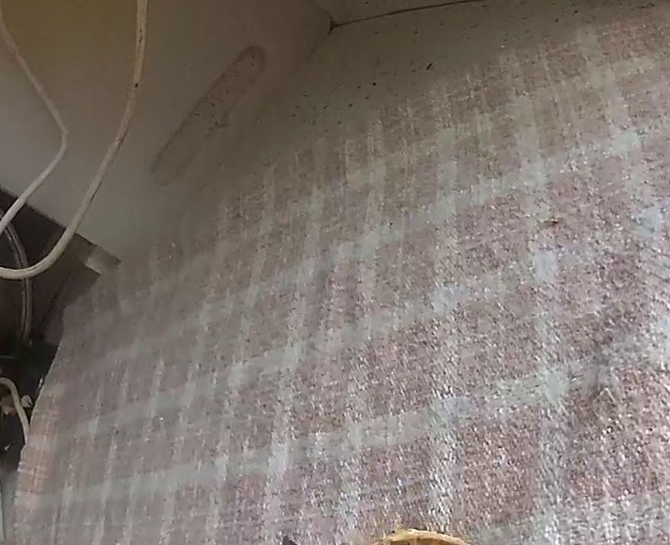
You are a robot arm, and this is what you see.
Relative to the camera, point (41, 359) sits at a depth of 53 centimeters.
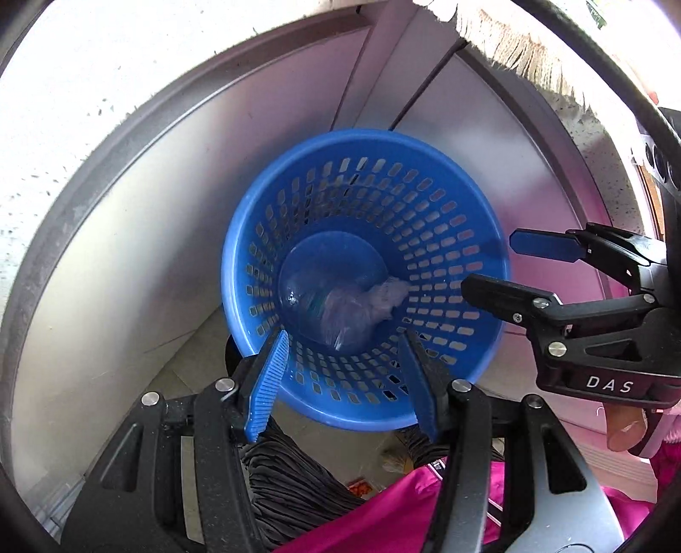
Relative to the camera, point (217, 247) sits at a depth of 26 centimeters.
